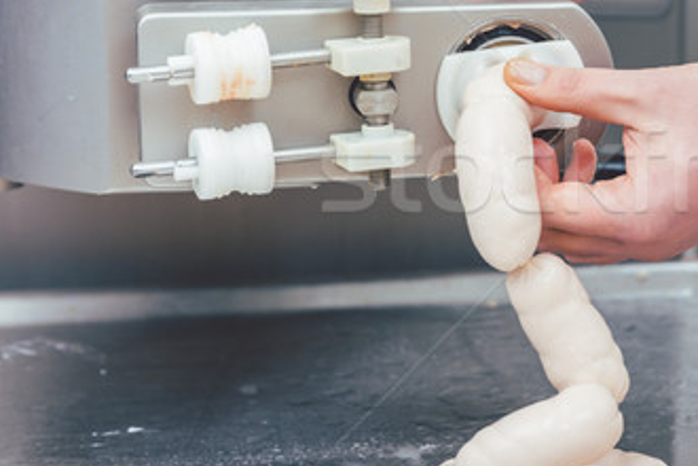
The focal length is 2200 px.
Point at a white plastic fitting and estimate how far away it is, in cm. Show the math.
Location: (225, 66)
Endpoints: (172, 68), (269, 62)
Size in the image = √((269 − 172)² + (68 − 62)²) = 97 px
True size ≈ 5.1 cm
Distance from the camera = focal length × true size / size in the image = 2200 × 5.1 / 97 = 115.7 cm
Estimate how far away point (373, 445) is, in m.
1.31
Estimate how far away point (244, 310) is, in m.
1.58
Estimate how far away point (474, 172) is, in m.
1.16
